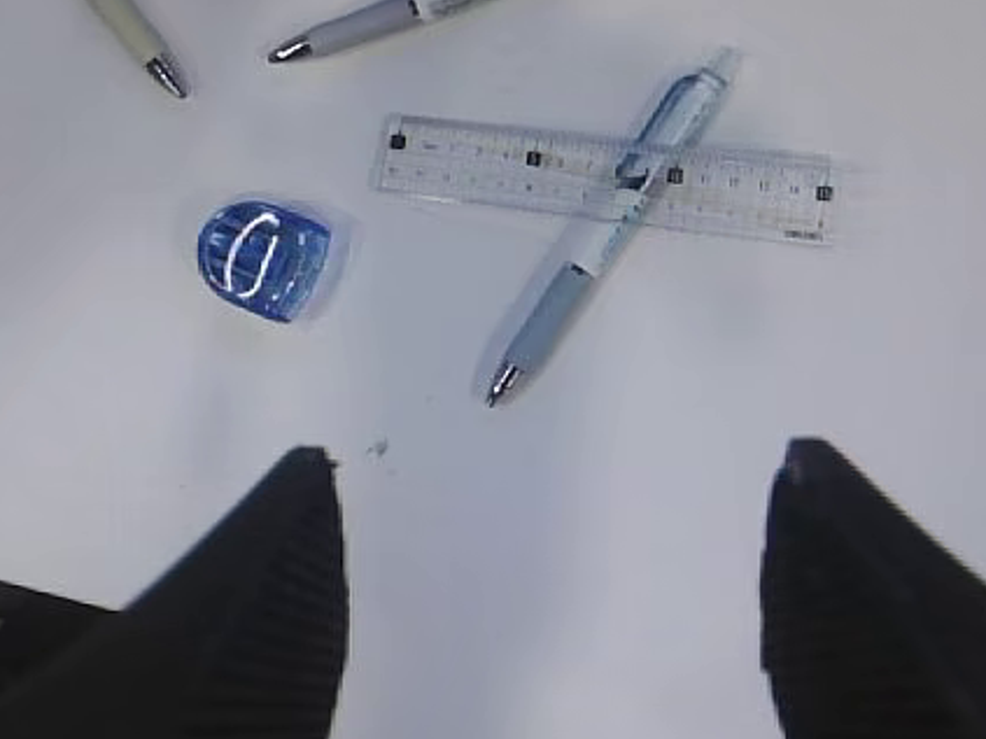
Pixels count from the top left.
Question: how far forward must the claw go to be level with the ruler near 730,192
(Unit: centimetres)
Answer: 26.3 centimetres

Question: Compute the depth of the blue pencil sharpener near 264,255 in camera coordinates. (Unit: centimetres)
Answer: 38.3 centimetres

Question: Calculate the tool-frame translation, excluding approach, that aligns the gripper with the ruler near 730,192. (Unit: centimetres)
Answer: right by 6.8 centimetres, down by 7.6 centimetres

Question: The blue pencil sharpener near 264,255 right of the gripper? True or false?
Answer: false

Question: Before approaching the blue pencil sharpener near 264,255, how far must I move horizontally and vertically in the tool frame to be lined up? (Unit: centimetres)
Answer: left by 9.0 centimetres, down by 9.1 centimetres

